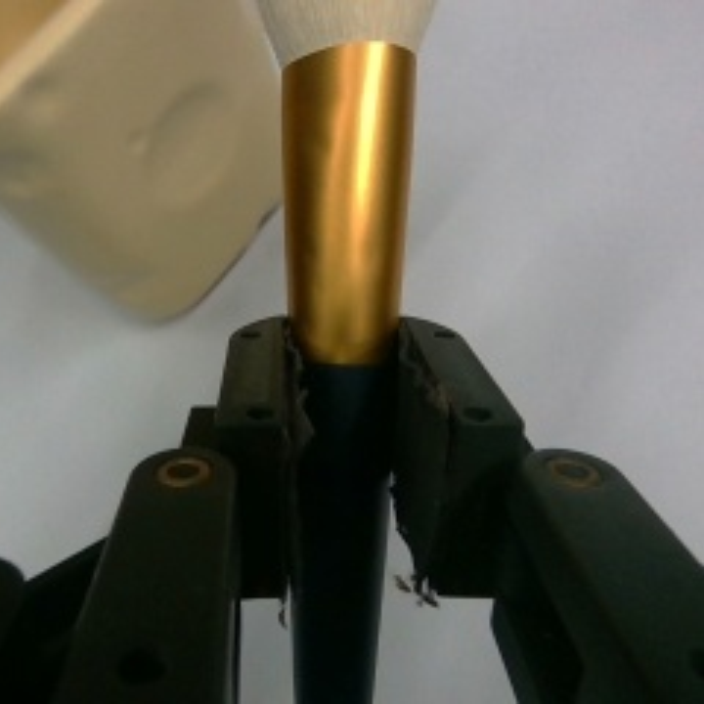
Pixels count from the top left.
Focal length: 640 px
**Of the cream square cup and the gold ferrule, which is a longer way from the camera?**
The cream square cup.

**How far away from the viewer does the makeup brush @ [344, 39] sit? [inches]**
Roughly 3 inches.

